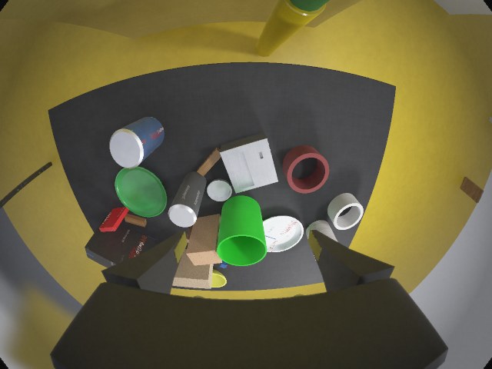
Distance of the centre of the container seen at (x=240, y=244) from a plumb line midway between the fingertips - 207 millimetres
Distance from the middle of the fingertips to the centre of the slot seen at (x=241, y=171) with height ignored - 69 millimetres
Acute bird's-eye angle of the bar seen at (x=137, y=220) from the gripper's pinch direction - 16°
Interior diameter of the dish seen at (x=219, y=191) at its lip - 52 millimetres
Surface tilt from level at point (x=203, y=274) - 90°
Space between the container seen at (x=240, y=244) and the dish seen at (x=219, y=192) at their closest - 9 millimetres
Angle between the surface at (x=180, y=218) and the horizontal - 0°
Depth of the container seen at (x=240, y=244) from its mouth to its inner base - 131 millimetres
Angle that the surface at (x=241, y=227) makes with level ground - 90°
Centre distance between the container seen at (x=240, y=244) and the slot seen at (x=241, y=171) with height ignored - 138 millimetres
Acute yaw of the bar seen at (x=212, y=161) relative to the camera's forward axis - 47°
